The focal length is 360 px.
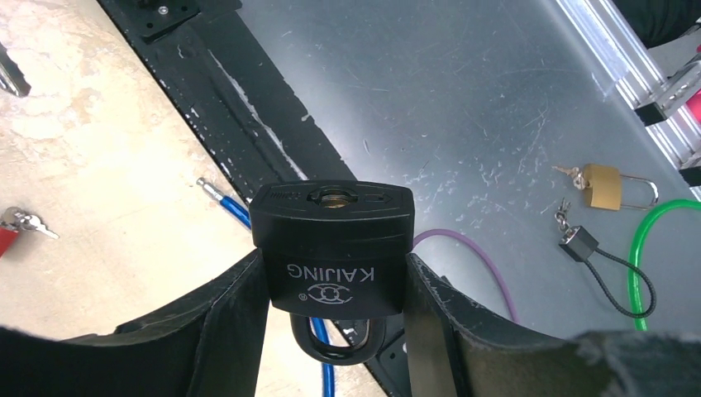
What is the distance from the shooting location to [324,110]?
0.40 meters

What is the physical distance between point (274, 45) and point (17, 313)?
14.17 inches

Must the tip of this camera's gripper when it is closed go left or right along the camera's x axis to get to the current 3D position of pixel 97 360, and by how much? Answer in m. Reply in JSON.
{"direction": "left", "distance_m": 0.025}

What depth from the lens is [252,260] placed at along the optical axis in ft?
0.41

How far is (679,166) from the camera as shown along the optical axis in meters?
0.50

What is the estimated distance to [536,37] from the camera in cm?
48.4

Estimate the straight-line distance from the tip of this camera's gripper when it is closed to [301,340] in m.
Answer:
0.04

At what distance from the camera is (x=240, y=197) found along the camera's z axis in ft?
1.23

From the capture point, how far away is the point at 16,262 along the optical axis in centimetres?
32.3

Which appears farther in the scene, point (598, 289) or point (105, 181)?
point (598, 289)

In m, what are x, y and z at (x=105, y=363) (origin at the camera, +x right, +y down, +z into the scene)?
(-0.033, 0.021, 0.046)

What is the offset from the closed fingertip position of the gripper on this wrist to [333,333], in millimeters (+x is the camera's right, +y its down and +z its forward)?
(-16, 115, 227)

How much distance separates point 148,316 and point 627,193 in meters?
0.57

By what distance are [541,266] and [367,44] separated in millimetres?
343

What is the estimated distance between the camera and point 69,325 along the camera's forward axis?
0.32 m

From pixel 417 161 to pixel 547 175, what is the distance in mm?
178

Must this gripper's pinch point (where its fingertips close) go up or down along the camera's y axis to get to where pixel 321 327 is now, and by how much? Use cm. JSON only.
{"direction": "down", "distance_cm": 10.5}

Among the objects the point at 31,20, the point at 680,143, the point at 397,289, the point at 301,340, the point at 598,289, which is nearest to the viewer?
the point at 397,289

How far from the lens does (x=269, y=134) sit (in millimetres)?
385

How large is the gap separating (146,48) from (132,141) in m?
0.10

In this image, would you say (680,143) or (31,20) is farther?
(680,143)

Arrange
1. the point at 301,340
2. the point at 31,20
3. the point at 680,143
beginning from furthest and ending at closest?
the point at 680,143 → the point at 31,20 → the point at 301,340

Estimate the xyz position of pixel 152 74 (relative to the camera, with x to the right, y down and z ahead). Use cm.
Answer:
(-21.7, -13.5, 37.5)

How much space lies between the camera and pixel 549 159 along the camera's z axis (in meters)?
0.46

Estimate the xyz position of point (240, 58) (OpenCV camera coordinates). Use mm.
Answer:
(-127, -158, 390)

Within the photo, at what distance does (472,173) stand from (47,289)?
0.46 meters

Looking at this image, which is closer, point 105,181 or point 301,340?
point 301,340
